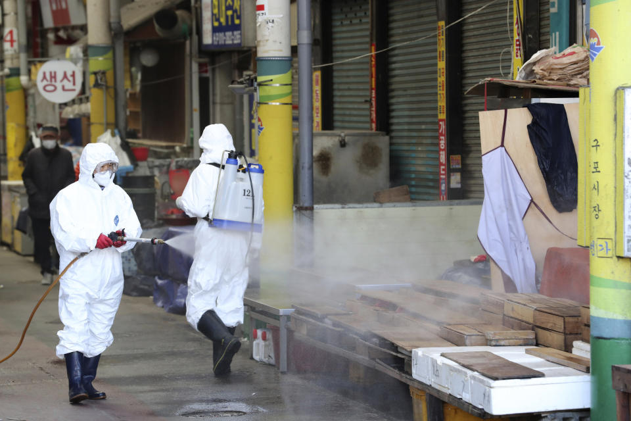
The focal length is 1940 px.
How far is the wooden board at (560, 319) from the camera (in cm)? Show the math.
Edge pixels: (532, 317), (582, 324)
Real span ~ 29.1 cm
Apparent span = sqrt((582 - 532)**2 + (324 - 317)**2) = 50 px
Distance = focal length * real span / apparent span = 1940 * 29.1 / 50 = 1129.1 cm
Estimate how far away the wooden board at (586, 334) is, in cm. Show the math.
Edge pixels: (586, 325), (585, 342)
Real span ~ 9.5 cm
Apparent span = sqrt((586 - 585)**2 + (342 - 325)**2) = 17 px
Distance = focal length * real span / apparent span = 1940 * 9.5 / 17 = 1084.1 cm
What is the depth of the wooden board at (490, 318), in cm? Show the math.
Edge pixels: (481, 314), (502, 320)
Real span ~ 14.3 cm
Apparent span = sqrt((502 - 481)**2 + (320 - 314)**2) = 22 px
Distance = focal length * real span / apparent span = 1940 * 14.3 / 22 = 1261.0 cm
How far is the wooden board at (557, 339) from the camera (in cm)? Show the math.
Edge pixels: (534, 331), (580, 338)
Real span ~ 27.0 cm
Apparent span = sqrt((580 - 534)**2 + (338 - 331)**2) = 47 px
Distance = focal length * real span / apparent span = 1940 * 27.0 / 47 = 1114.5 cm
